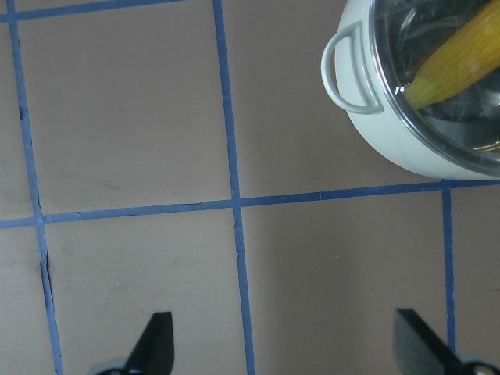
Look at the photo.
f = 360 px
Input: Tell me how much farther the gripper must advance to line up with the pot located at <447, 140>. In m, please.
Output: 0.129 m.
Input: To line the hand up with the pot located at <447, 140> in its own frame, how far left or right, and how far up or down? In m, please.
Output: 0.139 m to the right / 0.082 m up.
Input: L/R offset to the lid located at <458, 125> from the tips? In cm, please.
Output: 19.3 cm to the right.
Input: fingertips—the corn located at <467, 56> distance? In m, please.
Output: 0.297 m.
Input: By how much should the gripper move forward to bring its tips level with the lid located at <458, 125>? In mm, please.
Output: 208 mm.
